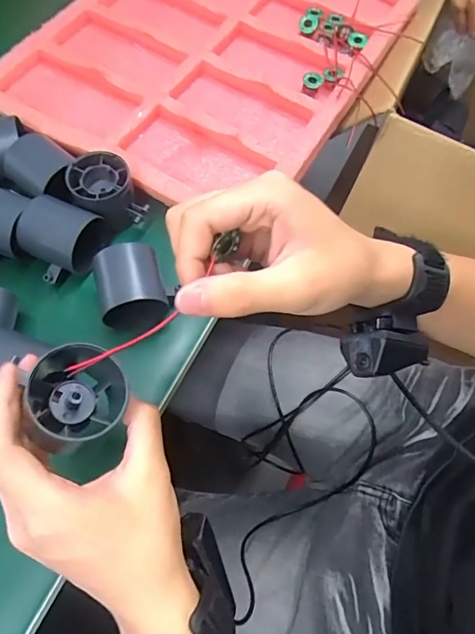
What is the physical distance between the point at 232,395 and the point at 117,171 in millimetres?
279

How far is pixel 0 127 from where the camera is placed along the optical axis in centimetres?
41.7

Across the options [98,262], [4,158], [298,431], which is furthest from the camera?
[298,431]

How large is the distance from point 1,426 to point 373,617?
372mm

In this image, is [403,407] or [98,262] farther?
[403,407]

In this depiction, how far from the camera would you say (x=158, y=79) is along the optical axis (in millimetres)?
474

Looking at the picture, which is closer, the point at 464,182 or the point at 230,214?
the point at 230,214

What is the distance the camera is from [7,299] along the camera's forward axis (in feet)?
1.17

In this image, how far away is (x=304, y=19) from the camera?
522mm

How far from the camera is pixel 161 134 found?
0.46 metres

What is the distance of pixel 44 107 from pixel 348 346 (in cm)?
41.2

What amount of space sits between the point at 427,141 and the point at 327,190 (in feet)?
1.51

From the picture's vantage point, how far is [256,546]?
0.49 metres

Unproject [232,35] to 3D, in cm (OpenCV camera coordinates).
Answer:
(-0.5, -32.7, 51.2)

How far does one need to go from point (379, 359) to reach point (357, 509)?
0.743ft

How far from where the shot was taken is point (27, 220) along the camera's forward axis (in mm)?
379

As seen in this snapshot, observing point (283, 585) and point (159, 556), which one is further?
point (283, 585)

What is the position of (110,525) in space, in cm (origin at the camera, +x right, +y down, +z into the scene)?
(-6.6, 10.8, 24.0)

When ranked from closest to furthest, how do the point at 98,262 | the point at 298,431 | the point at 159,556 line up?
the point at 159,556 → the point at 98,262 → the point at 298,431

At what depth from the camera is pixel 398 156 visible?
461 millimetres

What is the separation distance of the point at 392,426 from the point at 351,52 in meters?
0.41

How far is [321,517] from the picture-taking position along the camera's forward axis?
0.49 metres

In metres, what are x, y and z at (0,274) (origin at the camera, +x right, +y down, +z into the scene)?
(-0.213, -0.039, 0.409)
